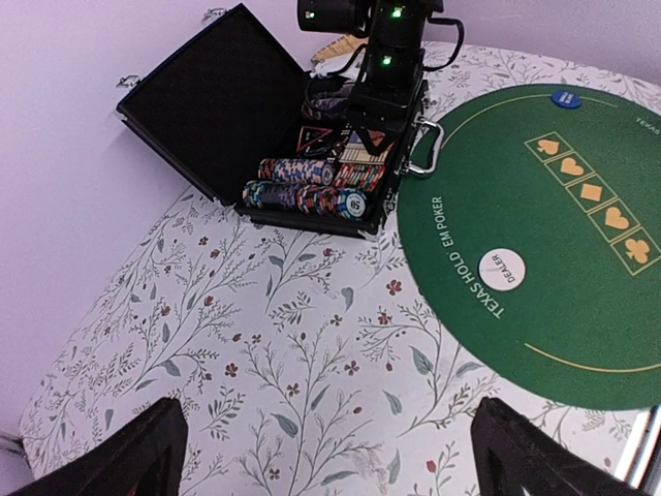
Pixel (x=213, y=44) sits 45.4 centimetres from the camera.
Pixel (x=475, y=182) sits 39.5 centimetres from the camera.
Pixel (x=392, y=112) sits 35.3 centimetres from the camera.
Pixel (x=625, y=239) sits 28.4 centimetres from the camera.
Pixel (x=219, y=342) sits 38.6 centimetres from the camera.
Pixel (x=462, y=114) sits 47.5 centimetres from the camera.
